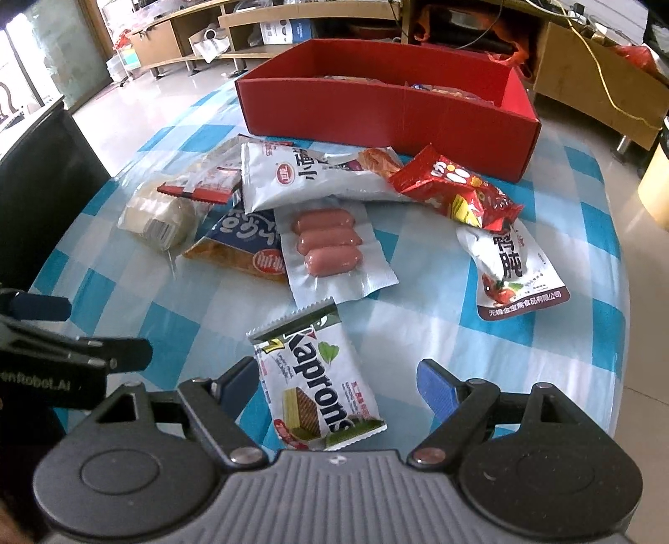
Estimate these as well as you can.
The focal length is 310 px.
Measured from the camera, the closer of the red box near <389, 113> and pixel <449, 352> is pixel <449, 352>.
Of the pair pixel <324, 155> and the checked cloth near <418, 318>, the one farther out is pixel <324, 155>.
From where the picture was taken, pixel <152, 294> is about 22 cm away.
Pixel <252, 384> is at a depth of 12 cm.
